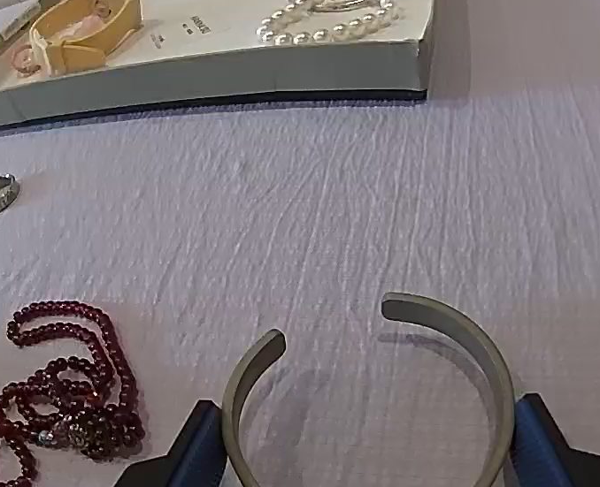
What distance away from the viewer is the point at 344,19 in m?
0.285

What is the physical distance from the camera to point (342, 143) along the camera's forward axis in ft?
0.691

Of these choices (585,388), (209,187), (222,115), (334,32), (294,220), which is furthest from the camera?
(334,32)

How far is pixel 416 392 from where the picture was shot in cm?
13.7

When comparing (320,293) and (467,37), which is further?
(467,37)

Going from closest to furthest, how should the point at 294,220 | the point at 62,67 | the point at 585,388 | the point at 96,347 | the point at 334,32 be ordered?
the point at 585,388 < the point at 96,347 < the point at 294,220 < the point at 334,32 < the point at 62,67

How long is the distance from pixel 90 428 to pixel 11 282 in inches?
3.39

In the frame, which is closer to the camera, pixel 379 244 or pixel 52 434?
pixel 52 434

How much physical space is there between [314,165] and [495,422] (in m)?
0.117

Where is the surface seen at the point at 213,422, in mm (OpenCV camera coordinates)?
(-19, 39, 114)

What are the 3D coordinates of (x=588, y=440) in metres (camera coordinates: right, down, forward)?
(0.071, 0.049, 0.117)

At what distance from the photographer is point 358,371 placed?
14.4 centimetres

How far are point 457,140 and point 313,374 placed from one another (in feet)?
0.356

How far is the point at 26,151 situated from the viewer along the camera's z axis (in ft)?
0.856

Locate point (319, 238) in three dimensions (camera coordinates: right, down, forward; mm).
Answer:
(6, -2, 179)

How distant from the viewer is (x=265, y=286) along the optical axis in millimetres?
170

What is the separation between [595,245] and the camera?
156mm

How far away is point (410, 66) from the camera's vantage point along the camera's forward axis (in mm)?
209

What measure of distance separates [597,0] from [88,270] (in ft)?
1.024

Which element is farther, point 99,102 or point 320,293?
point 99,102

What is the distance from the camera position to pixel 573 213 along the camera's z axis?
16.7cm

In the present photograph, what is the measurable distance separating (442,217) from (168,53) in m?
0.197

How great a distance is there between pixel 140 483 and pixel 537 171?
163 mm
